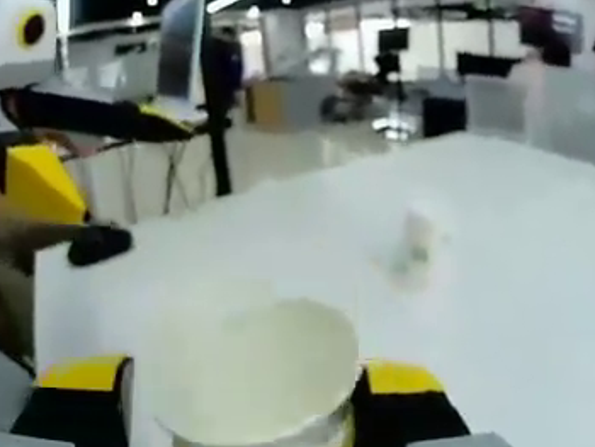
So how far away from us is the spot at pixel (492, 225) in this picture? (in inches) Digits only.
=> 19
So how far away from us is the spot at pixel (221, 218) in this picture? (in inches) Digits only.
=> 21
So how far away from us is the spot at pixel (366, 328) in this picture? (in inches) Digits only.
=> 12
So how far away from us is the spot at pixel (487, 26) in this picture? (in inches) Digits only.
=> 173
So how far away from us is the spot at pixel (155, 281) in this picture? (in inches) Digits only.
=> 15
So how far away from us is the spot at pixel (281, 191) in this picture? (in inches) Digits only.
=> 25
